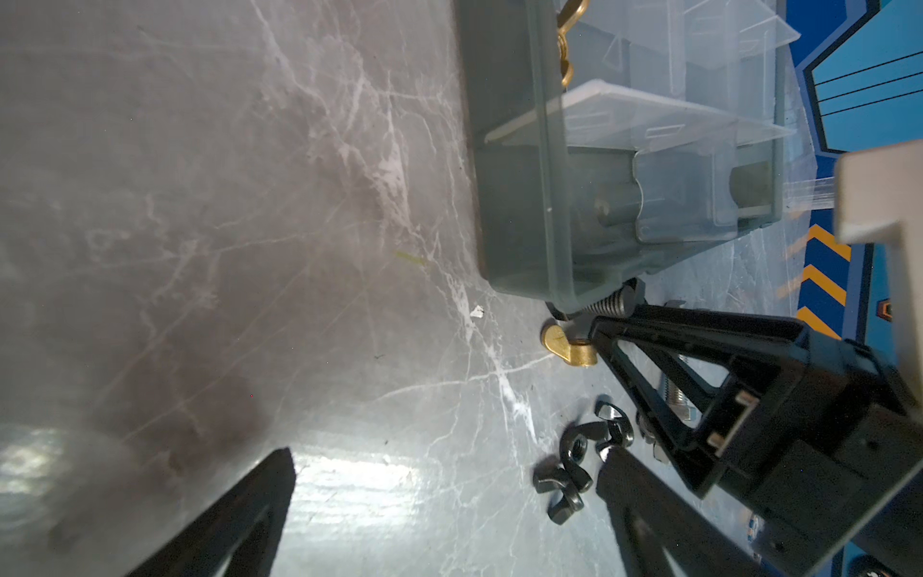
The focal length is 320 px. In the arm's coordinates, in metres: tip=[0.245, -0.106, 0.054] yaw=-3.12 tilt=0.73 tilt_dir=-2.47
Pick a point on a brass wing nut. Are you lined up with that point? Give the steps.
Brass wing nut: at (578, 353)
Where the gripper would land, going straight down: (384, 413)
Offset right in the image ≈ 0.110 m
Offset up in the image ≈ 0.009 m
Image right, in the arm's axes = (cos(yaw), sin(yaw)) = (cos(-3.12), sin(-3.12)) = (-1.000, -0.022)
Image up, in the arm's axes = (-sin(yaw), cos(yaw)) = (0.022, -1.000)
Move = offset right * image right + offset up * image up = 0.110 * (-1.000, -0.022) + 0.009 * (0.022, -1.000) = (-0.110, -0.011) m
New position = tip + move = (0.245, -0.106) + (-0.110, -0.011) = (0.135, -0.117) m
Length of the move = sqrt((-0.110)^2 + (-0.011)^2) = 0.111 m
Lined up (within 0.02 m)? 0.111 >= 0.02, so no
